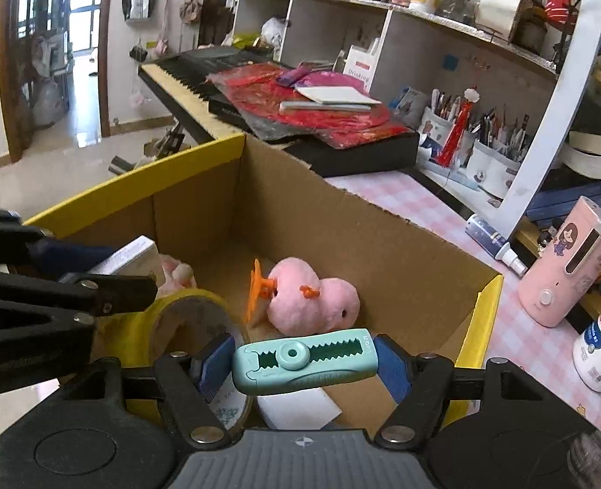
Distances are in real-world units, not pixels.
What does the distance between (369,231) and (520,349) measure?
0.247m

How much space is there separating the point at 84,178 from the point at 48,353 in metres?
2.061

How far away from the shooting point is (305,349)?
0.128 meters

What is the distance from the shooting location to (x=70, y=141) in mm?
1971

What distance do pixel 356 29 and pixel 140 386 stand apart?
45.15 inches

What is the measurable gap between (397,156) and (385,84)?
9.73 inches

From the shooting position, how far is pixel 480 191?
1.945 feet

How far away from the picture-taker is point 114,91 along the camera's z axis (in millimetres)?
1896

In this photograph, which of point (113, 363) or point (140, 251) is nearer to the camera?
point (113, 363)

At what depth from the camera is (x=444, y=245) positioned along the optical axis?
8.04 inches

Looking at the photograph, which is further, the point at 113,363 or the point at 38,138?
the point at 38,138

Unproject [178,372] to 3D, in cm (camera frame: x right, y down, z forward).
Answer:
(-3.5, 3.6, 8.2)

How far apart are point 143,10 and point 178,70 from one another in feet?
4.796

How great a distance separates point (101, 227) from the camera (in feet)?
0.625

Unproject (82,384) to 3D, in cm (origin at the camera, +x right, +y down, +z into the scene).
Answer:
(-6.2, 3.9, 7.1)

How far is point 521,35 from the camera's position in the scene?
36.5cm

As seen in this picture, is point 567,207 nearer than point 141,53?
Yes

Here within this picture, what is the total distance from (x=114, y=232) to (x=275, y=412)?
16.5 centimetres

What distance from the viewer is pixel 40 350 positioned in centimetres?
6.1

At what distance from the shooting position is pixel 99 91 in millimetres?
1825

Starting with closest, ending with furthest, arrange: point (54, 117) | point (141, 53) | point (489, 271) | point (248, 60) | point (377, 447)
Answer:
point (377, 447) → point (489, 271) → point (248, 60) → point (141, 53) → point (54, 117)

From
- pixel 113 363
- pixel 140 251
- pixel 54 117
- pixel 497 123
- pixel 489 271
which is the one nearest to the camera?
pixel 113 363

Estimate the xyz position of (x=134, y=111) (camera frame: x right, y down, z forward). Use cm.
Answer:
(-125.2, -102.2, 208.7)
